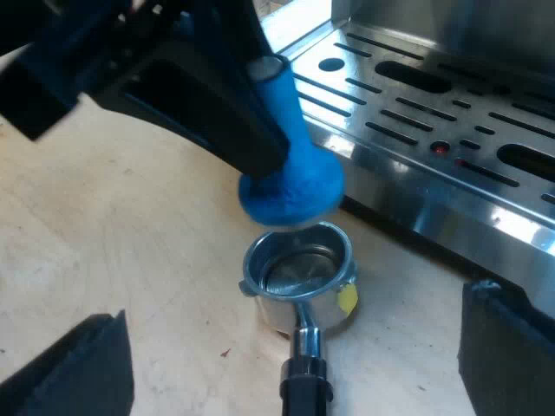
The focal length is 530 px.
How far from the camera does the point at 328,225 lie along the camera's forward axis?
0.30 metres

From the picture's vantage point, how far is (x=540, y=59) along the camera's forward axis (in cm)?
33.2

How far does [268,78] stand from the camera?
205mm

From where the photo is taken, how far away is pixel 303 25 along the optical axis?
434 mm

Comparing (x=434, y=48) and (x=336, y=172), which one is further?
(x=434, y=48)

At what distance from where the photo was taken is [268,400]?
0.27m

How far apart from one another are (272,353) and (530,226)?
14.6 cm

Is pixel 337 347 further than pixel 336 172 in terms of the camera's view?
Yes

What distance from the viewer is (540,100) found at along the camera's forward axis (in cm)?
32.1

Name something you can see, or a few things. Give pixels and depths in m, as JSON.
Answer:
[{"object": "metal holder", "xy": [300, 264], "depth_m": 0.303}, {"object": "yellow sticker", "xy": [347, 296], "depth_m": 0.272}, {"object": "bare wooden table", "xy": [130, 251], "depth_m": 0.356}, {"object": "tamper", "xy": [290, 185], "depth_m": 0.232}]

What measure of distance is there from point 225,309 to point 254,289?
0.05 metres

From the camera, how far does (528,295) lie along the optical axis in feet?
0.87

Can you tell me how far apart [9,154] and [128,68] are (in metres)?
0.33

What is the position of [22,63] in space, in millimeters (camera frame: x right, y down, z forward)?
(-69, -40, 140)

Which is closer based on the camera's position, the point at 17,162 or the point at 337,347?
the point at 337,347

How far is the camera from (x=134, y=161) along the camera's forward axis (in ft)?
1.39

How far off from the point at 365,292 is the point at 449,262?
0.05 m

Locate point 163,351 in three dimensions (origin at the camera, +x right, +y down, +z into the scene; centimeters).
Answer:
(-6.8, 7.6, 29.9)
